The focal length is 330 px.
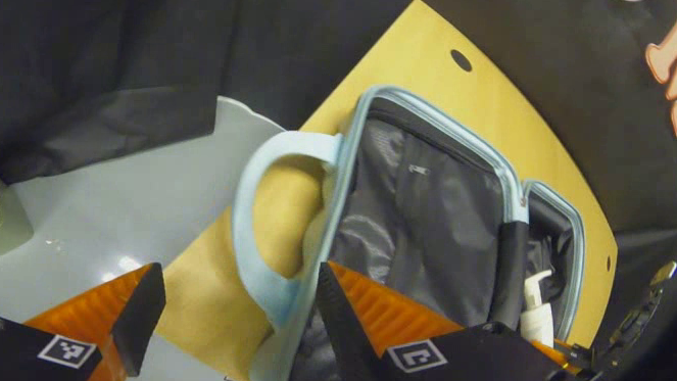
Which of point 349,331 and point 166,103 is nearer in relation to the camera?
point 349,331

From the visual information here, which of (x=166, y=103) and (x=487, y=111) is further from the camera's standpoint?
(x=166, y=103)

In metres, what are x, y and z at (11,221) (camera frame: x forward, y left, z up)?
(0.461, 0.711, -0.127)

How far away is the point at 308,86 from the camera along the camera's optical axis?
36.14 inches

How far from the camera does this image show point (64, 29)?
339 millimetres

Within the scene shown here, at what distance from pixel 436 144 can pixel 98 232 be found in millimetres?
870

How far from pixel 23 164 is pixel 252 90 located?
29.74 inches

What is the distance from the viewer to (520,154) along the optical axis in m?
0.53

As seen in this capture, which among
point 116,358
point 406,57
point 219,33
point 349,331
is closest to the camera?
point 116,358

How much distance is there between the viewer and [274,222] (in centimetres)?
23.4

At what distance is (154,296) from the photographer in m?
0.12

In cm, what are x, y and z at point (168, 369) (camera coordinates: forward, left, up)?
(70.1, 40.8, -59.8)

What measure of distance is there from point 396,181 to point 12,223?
0.80 metres

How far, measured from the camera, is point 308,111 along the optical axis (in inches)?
40.11

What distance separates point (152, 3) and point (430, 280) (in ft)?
2.24

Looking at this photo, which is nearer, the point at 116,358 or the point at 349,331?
the point at 116,358

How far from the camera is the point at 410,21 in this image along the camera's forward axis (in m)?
0.51

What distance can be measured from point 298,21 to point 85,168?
0.77 meters

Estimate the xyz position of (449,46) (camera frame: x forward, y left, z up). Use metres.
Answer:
(0.550, -0.233, 0.293)

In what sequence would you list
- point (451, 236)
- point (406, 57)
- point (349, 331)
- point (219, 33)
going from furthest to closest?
point (219, 33) → point (406, 57) → point (451, 236) → point (349, 331)

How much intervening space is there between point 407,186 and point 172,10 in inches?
23.78

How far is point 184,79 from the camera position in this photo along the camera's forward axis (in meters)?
0.72

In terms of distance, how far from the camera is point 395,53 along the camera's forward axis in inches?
16.96
